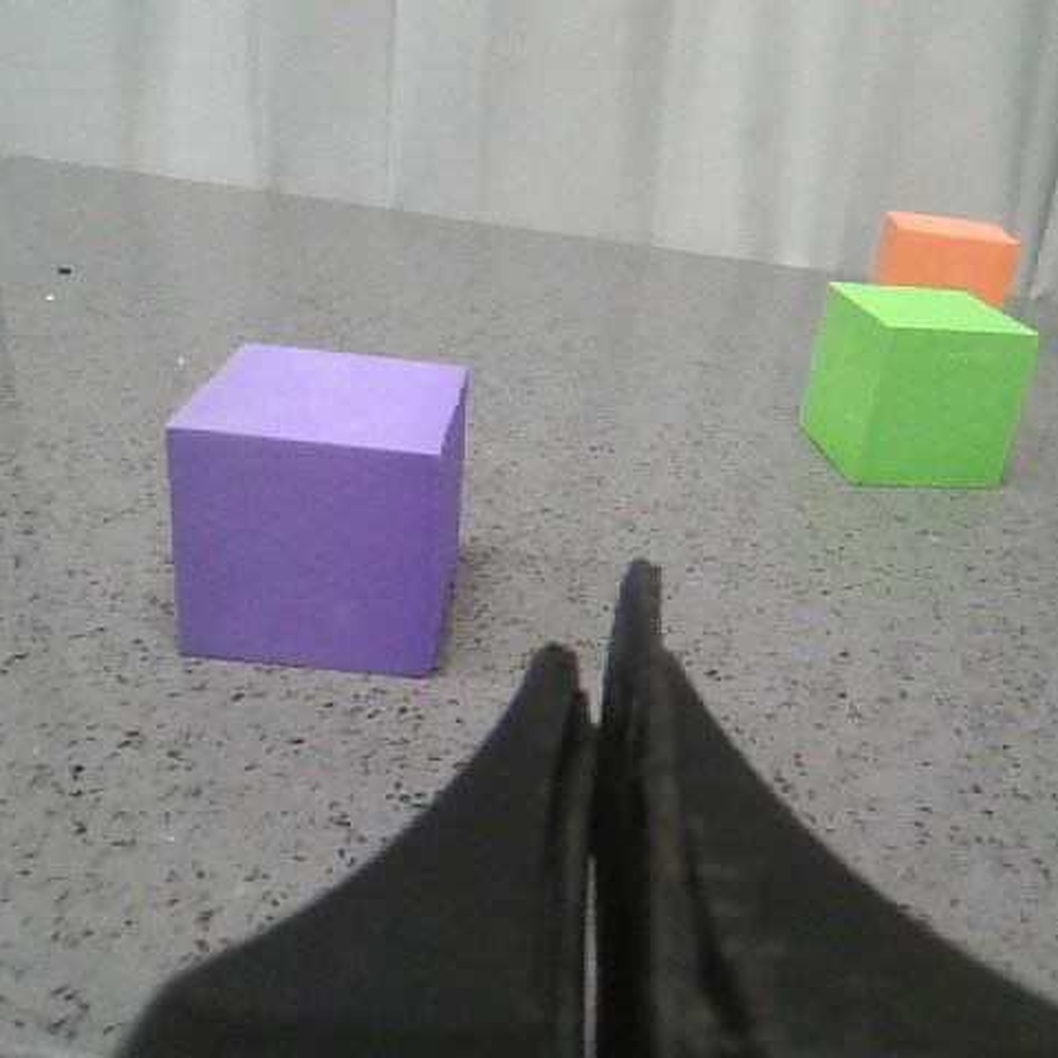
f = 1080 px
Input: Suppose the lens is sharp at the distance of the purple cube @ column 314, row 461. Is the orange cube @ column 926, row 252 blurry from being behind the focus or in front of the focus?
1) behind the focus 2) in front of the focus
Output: 1
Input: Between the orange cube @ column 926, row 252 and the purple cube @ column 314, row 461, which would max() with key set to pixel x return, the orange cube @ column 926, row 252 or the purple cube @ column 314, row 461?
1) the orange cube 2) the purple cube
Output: 1
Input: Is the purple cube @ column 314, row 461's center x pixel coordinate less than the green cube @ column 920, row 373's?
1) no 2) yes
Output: 2
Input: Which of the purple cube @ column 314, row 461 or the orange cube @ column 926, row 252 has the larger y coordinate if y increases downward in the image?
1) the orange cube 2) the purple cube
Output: 2
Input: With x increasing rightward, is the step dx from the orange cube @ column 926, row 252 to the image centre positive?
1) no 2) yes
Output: 1
